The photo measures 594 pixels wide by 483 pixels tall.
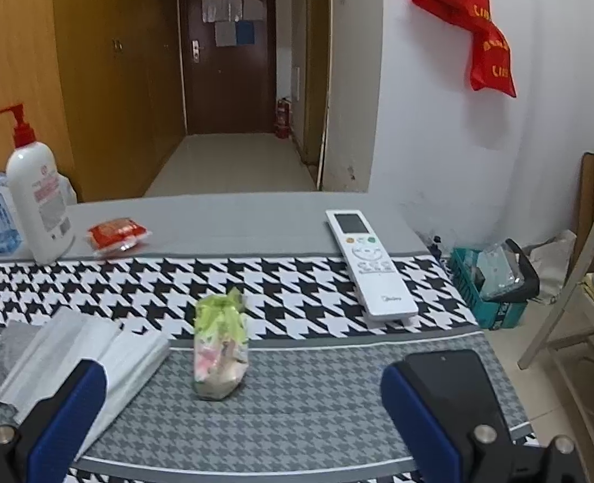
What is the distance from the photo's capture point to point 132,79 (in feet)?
6.087

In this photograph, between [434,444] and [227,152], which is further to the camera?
[227,152]

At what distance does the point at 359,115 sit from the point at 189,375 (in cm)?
139.2

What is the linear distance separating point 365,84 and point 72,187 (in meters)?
1.349

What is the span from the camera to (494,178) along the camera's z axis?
4.463 ft

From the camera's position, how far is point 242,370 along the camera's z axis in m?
0.215

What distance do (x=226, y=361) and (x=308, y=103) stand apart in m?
2.668

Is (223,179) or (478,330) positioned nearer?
(478,330)

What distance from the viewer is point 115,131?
166.2 centimetres

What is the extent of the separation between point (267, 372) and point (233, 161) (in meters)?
2.790

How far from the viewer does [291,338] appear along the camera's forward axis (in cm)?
26.9

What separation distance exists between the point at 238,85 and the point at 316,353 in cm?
371.6

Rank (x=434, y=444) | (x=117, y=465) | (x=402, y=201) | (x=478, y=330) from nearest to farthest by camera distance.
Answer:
(x=434, y=444) < (x=117, y=465) < (x=478, y=330) < (x=402, y=201)

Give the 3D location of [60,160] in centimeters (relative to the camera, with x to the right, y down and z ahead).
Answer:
(-104.3, -39.2, 119.6)

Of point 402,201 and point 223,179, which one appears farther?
point 223,179

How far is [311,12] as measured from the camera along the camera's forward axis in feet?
7.079

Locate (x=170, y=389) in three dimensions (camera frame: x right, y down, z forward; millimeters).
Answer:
(-91, 108, 215)

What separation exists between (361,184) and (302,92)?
1.672m

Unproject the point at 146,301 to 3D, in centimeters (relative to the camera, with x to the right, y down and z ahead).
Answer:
(-14.1, 5.7, 29.0)

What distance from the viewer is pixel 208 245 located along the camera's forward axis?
0.379m

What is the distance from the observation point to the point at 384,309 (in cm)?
28.3

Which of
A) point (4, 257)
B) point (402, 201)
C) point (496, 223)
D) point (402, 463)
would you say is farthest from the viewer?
point (496, 223)

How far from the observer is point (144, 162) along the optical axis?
222.1cm
